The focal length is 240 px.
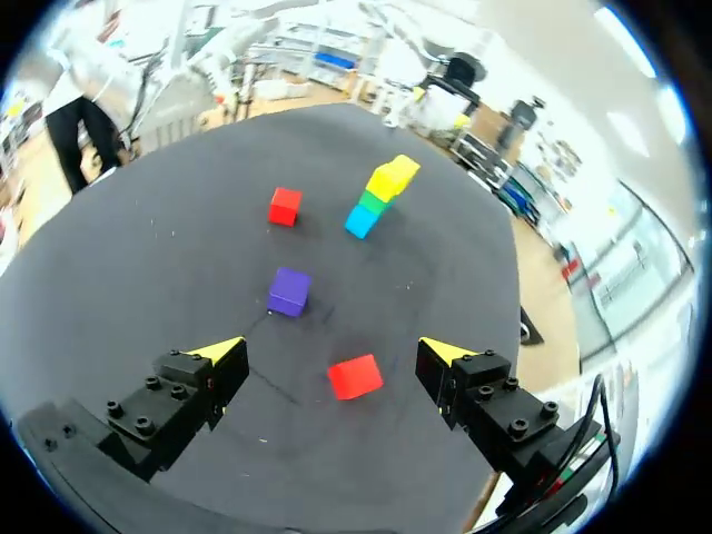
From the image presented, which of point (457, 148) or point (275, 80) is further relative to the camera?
point (457, 148)

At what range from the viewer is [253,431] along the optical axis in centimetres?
13.6

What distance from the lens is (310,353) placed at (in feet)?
0.634

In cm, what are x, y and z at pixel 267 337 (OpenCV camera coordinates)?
(-6.3, 6.8, 18.8)

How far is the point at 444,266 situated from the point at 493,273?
0.444 feet

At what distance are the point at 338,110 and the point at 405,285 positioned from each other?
584mm

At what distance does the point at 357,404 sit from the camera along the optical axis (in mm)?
177

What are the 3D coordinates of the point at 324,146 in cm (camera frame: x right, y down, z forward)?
(-3.3, -22.0, 42.1)

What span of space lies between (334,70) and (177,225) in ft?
16.006

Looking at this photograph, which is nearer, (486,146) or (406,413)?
(406,413)

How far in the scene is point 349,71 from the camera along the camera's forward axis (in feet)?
10.826

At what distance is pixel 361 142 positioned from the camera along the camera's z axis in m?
0.491

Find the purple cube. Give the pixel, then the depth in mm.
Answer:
(289, 292), 190 mm

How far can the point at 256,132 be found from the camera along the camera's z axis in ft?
1.253

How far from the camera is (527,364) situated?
4.254 ft

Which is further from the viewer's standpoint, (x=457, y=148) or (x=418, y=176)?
(x=457, y=148)

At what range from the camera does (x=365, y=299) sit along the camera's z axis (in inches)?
9.66

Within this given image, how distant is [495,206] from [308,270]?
643 millimetres
